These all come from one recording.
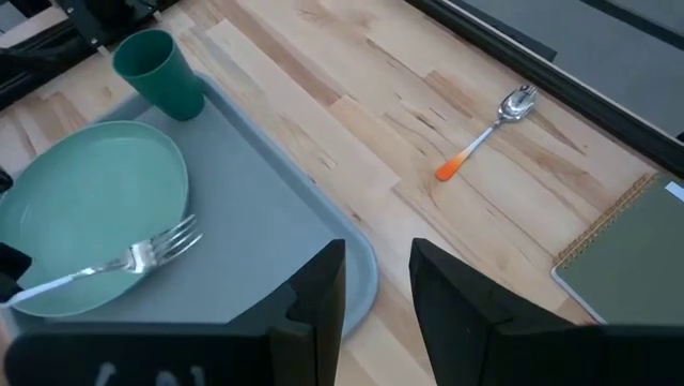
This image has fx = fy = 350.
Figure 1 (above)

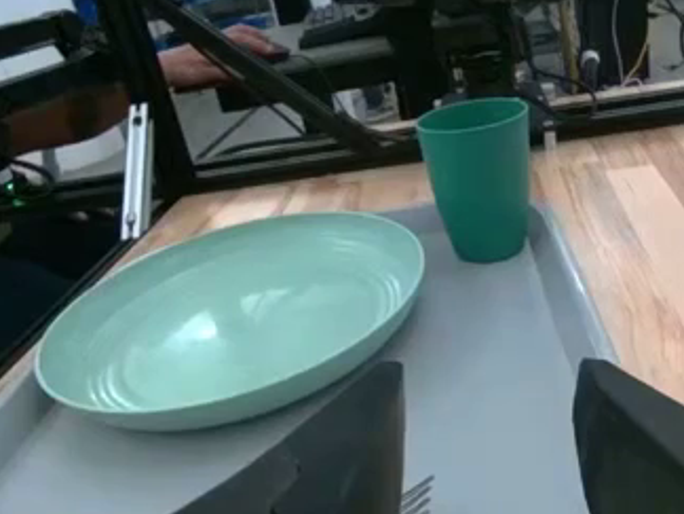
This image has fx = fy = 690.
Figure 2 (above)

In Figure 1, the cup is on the left.
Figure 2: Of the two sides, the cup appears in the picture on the right.
